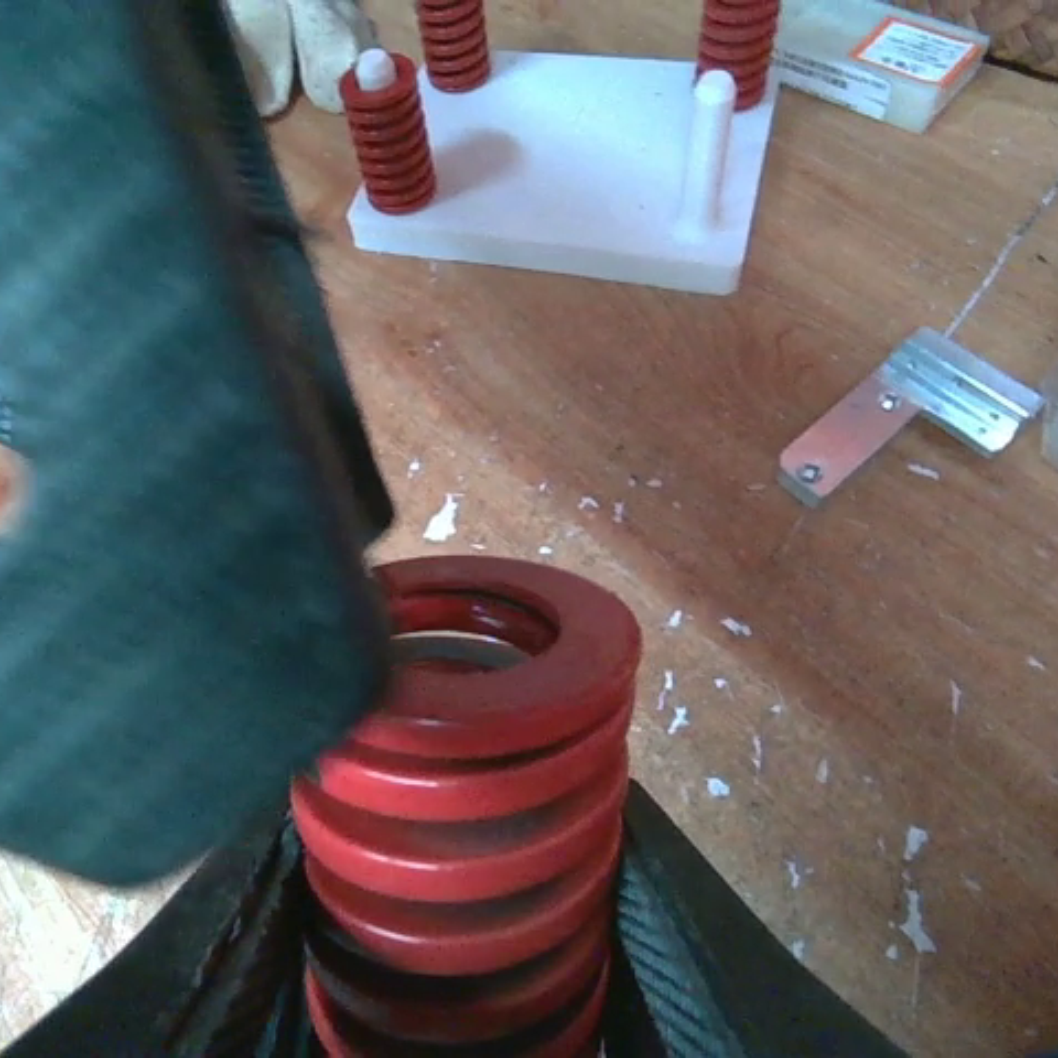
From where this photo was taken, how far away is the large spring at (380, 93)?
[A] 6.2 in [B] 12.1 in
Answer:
B
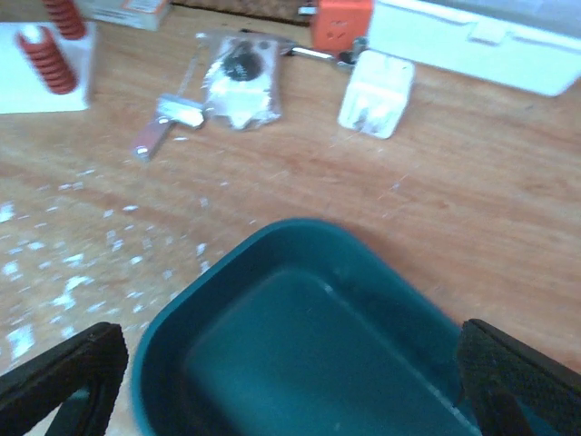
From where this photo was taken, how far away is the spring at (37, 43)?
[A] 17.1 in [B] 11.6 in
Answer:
B
